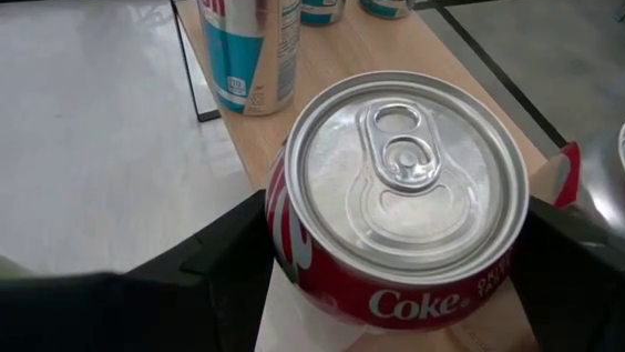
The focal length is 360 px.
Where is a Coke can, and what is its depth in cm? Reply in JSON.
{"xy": [401, 202], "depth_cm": 7.9}
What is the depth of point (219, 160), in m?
0.386
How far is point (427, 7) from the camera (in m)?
2.125
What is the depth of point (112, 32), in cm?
45.9
